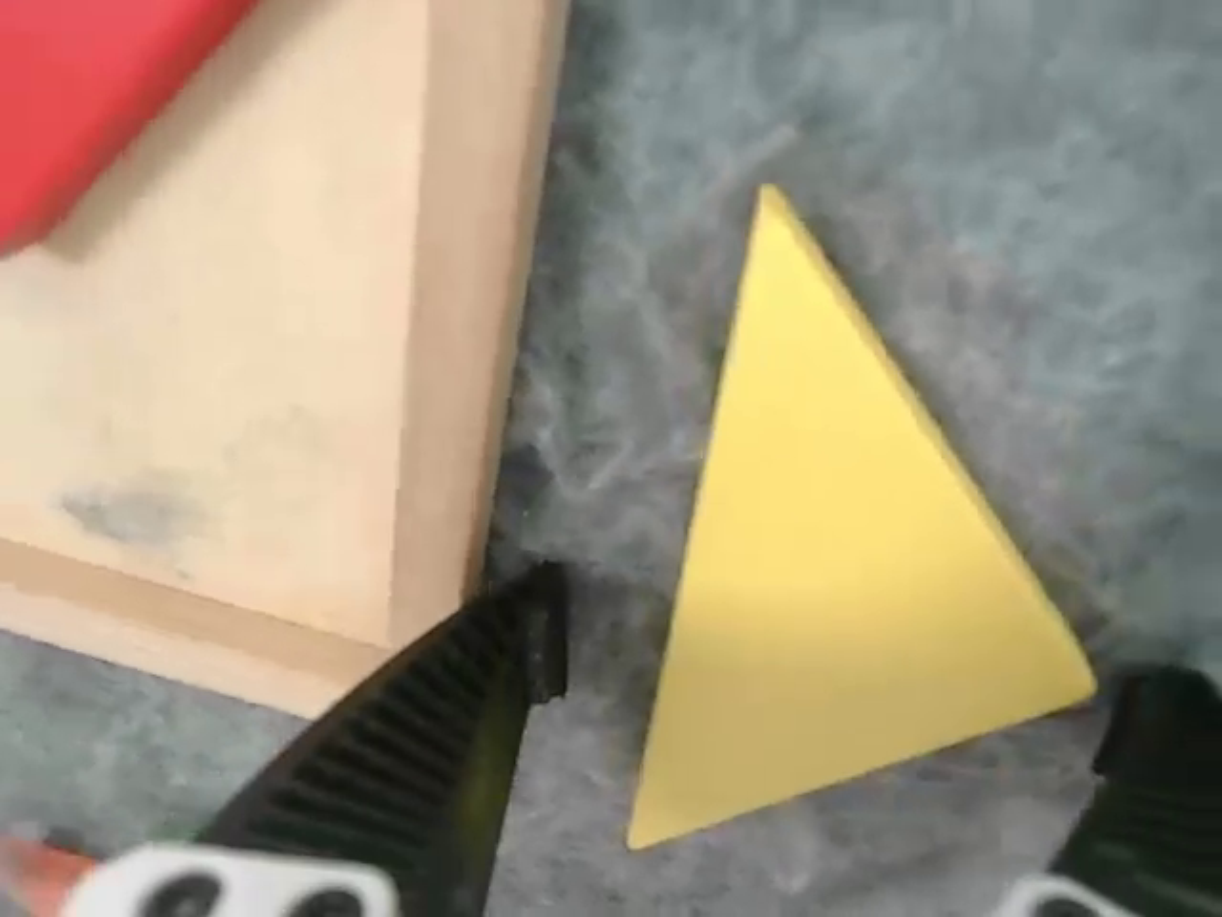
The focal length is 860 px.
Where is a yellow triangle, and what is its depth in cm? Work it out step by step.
Pixel: (841, 516)
Endpoints: (693, 514), (1041, 585)
Apparent span = sqrt((1041 - 693)^2 + (585 - 514)^2) = 355 px
True span: about 4.3 cm
Depth = focal length * true span / apparent span = 860 * 4.3 / 355 = 10.4 cm
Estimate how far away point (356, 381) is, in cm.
11.0
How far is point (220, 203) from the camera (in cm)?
10.0
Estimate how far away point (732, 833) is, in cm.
14.9
